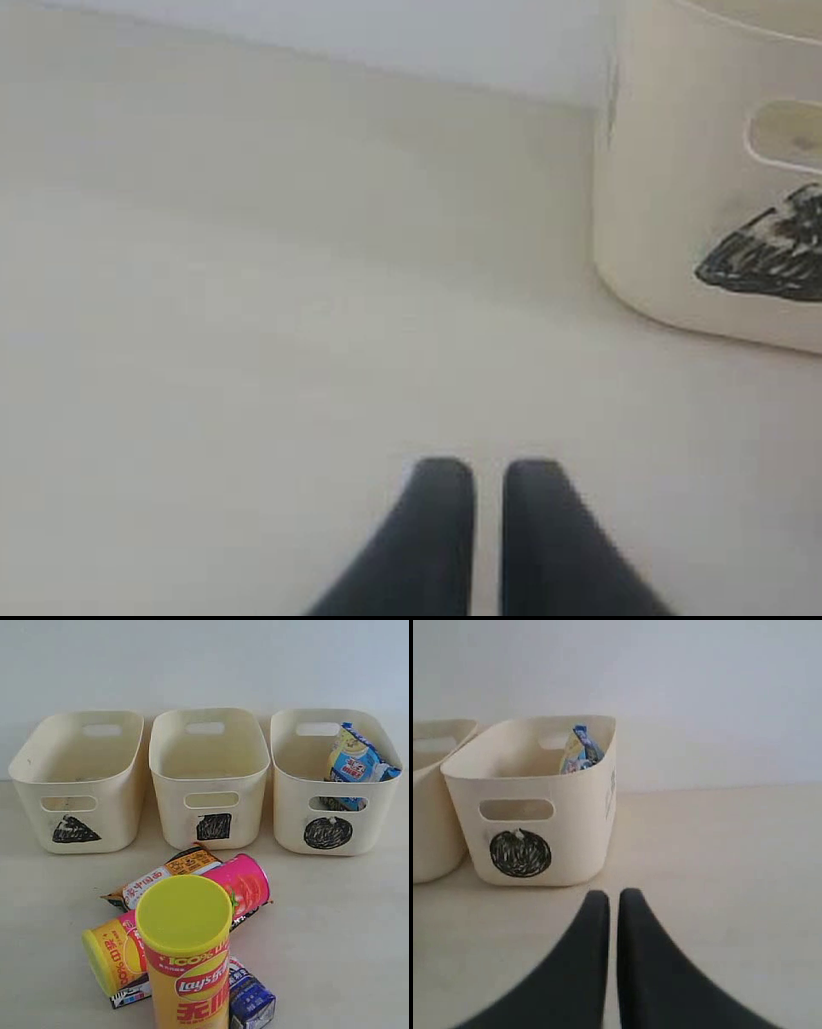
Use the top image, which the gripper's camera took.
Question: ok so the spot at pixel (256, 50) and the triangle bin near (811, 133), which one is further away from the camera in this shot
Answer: The more distant is the spot at pixel (256, 50).

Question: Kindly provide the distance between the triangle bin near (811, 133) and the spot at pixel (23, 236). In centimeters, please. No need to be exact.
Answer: Around 34 centimeters.

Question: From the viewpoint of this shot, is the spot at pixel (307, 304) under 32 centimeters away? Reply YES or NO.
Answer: NO

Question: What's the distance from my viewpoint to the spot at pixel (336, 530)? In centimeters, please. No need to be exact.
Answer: 36 centimeters.

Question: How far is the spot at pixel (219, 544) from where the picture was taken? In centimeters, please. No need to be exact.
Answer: The spot at pixel (219, 544) sits about 36 centimeters away.

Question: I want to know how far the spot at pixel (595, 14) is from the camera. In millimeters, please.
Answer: Depth: 659 millimeters.

